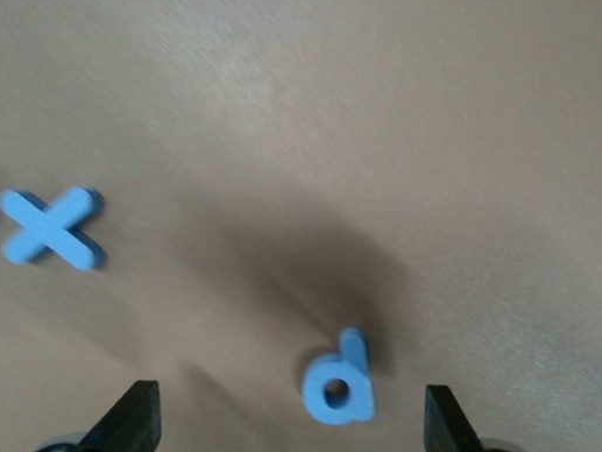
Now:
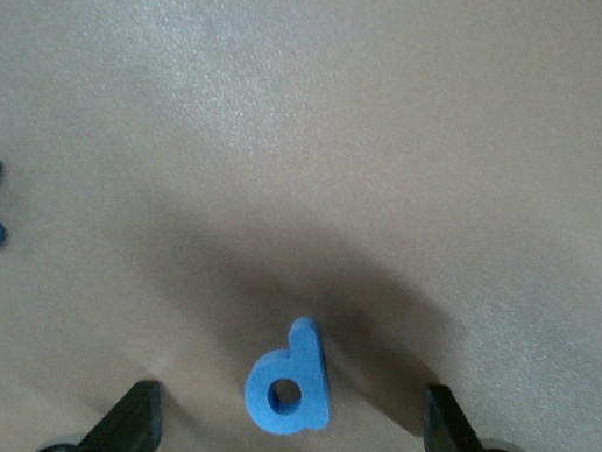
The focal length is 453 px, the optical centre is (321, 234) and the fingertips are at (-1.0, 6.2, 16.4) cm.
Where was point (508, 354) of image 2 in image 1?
[523, 360]
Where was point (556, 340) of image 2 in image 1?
[565, 348]
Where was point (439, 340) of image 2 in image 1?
[462, 346]
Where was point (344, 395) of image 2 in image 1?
[384, 392]
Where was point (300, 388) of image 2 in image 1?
[348, 386]
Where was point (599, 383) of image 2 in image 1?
[601, 385]
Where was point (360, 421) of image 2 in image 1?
[396, 413]
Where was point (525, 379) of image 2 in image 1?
[538, 380]
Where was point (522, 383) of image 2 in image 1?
[535, 384]
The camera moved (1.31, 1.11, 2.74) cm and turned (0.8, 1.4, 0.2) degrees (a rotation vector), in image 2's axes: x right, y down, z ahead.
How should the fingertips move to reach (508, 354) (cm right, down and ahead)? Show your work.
Match in image 1: (523, 360)
Lens distortion: small, but the point shifts too little to triangulate reliably
Depth by eye ≈ 14.7 cm
Right of the camera = (x - centre x) × depth / focal length = (508 - 321) × 14.7 / 453 = 6.1 cm
Down from the camera = (y - centre y) × depth / focal length = (354 - 234) × 14.7 / 453 = 3.9 cm
From the fingertips = (right, down, depth) - fingertips = (6.1, 3.9, 14.7) - (-1.0, 6.2, 16.4) = (7.1, -2.3, -1.7) cm
Between the fingers? no
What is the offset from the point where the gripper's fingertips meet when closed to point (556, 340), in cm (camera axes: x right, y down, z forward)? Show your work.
Match in image 1: (565, 348)
Lens distortion: small
Without the rotation = (565, 348) rotated by (-0.8, -1.4, -0.2) degrees = (552, 352)
Disparity in y = 352 - 340 = 12 px
Pixels from centre = 352 - 234 = 118 px
Depth = (focal length × move down - pixels from centre × move ahead) / disparity = (453 × 1.11 - 118 × 2.74) / 12 = (502.83 - 323.32) / 12 = 179.51 / 12 = 15.0 cm
Right of the camera = (x - centre x) × depth / focal length = (556 - 321) × 15.0 / 453 = 7.8 cm
Down from the camera = (y - centre y) × depth / focal length = (340 - 234) × 15.0 / 453 = 3.5 cm
From the fingertips = (right, down, depth) - fingertips = (7.8, 3.5, 15.0) - (-1.0, 6.2, 16.4) = (8.8, -2.7, -1.4) cm
Between the fingers? no
